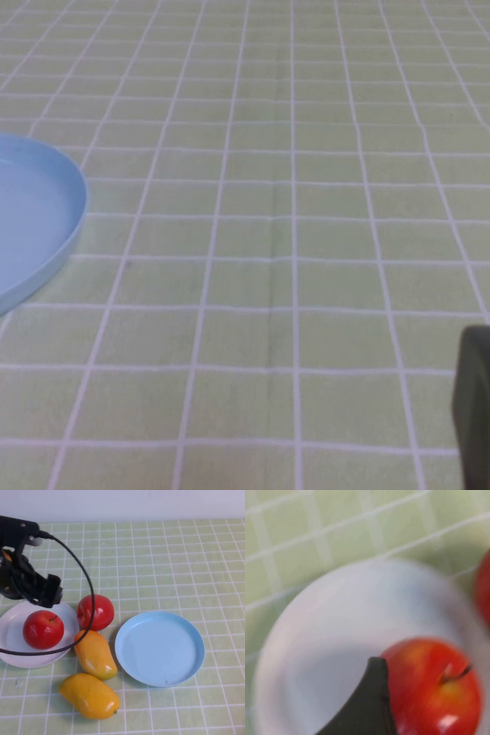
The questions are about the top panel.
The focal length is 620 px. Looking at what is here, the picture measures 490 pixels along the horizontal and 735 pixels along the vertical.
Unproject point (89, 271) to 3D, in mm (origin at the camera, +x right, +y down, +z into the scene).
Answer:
(-88, 15, 358)

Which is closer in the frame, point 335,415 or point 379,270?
point 335,415

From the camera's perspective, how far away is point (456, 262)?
0.358m

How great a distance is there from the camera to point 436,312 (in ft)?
1.070

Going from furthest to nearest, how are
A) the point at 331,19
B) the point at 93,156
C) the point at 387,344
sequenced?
the point at 331,19, the point at 93,156, the point at 387,344

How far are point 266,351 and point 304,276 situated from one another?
0.199ft

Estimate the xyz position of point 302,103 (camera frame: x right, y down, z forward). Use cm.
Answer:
(4.8, -11.9, 52.1)

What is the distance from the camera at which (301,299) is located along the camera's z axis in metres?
0.336

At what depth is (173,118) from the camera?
0.503 meters

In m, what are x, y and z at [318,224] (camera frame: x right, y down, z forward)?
(0.047, -0.013, 0.389)

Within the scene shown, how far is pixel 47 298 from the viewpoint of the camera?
1.116 ft

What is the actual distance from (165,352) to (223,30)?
0.440m

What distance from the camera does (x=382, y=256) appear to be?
36.3 cm

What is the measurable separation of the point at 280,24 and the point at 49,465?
53.1 cm

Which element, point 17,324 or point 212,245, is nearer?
point 17,324

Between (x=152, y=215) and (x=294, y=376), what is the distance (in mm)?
157

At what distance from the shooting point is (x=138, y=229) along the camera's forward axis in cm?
38.8

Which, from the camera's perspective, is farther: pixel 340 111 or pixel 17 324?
pixel 340 111

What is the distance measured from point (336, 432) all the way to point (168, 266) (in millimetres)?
141

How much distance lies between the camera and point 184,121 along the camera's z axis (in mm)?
498

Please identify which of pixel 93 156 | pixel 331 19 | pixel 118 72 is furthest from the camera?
pixel 331 19

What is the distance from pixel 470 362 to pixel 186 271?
26.3 centimetres

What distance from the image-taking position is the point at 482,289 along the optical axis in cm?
34.0
